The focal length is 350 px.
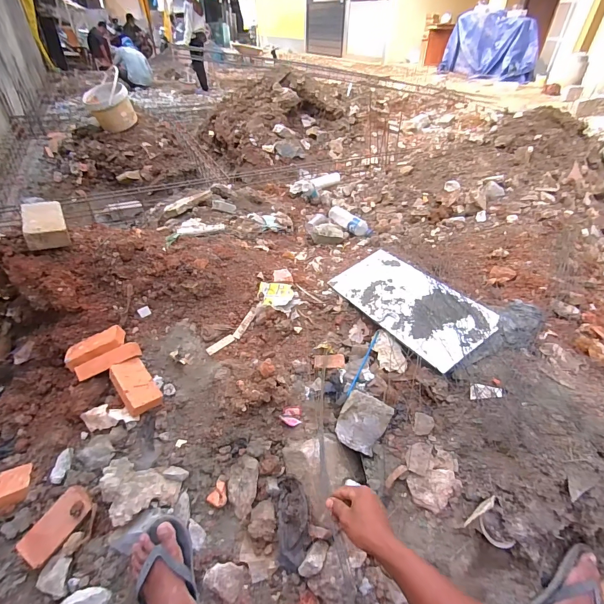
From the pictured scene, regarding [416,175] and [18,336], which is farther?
[416,175]

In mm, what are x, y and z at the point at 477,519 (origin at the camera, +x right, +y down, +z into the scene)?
(375, 464, 739)

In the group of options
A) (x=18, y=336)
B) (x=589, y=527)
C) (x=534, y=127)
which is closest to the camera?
(x=589, y=527)

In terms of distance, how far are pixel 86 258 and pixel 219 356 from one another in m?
0.556

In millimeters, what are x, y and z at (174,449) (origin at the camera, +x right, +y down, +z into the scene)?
(-329, 380, 893)

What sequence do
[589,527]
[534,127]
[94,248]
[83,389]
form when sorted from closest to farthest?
[589,527] < [83,389] < [94,248] < [534,127]

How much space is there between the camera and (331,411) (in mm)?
923

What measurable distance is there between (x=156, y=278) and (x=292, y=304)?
17.88 inches

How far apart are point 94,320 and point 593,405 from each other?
4.416ft

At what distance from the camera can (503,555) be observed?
0.763 meters

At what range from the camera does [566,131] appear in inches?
69.56

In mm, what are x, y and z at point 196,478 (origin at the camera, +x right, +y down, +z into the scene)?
(-258, 432, 846)

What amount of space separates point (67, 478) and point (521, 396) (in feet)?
3.754

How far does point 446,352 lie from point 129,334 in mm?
943

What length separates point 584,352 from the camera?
0.912 metres

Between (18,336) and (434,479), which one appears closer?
(434,479)

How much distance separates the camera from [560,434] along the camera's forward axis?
73.9cm

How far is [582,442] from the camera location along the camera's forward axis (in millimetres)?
723

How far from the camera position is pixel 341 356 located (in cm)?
101.4

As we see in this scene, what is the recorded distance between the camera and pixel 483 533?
0.734 m

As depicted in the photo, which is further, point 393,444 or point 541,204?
point 541,204

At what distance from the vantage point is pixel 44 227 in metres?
1.036

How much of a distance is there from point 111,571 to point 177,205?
1.482m
